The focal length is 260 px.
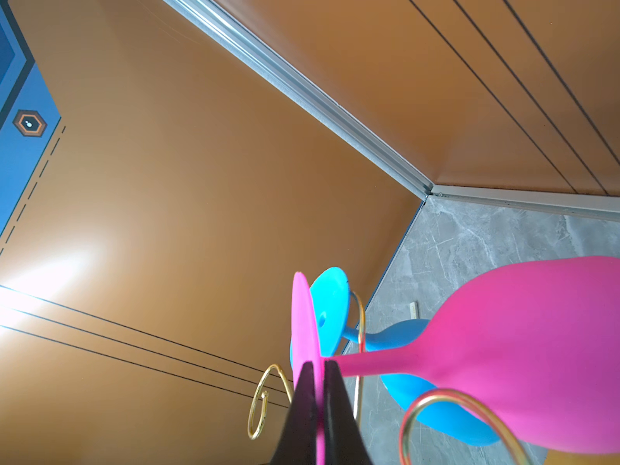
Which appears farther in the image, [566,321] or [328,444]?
[566,321]

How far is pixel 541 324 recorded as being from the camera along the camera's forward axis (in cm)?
10.2

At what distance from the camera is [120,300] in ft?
1.94

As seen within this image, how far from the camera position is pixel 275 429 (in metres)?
0.76

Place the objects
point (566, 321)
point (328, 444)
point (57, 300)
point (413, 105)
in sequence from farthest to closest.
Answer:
1. point (57, 300)
2. point (413, 105)
3. point (566, 321)
4. point (328, 444)

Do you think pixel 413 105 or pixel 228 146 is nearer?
pixel 413 105

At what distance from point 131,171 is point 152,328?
0.33 m

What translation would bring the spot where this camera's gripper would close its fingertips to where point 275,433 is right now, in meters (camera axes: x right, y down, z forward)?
(-0.100, 0.489, 0.670)

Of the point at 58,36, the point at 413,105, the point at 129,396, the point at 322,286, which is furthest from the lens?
the point at 129,396

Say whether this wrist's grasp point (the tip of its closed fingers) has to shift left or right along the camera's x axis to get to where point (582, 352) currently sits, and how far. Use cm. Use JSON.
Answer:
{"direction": "right", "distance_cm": 10.0}

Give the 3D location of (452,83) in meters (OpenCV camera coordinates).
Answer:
(0.196, -0.192, 0.345)

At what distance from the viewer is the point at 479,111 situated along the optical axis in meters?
0.36

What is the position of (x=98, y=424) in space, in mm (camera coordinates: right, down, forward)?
(-486, 414, 633)

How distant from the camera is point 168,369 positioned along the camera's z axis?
2.131 feet

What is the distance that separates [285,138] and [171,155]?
247 mm

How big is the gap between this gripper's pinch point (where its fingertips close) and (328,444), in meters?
0.03

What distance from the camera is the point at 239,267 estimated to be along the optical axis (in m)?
0.64

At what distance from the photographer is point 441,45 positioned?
0.990 feet

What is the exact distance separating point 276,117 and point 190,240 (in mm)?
326

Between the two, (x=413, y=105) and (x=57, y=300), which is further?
(x=57, y=300)

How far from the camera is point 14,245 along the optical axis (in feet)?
1.72

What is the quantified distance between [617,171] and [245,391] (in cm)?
83.7

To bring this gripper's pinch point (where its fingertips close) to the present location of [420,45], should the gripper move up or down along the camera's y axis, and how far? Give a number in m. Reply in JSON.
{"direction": "up", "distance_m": 0.271}

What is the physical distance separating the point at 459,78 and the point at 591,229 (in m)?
0.27

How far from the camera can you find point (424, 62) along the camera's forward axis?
339mm

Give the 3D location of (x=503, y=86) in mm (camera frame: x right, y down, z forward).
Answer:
(237, -167, 304)

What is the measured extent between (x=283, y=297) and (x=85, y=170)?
0.49m
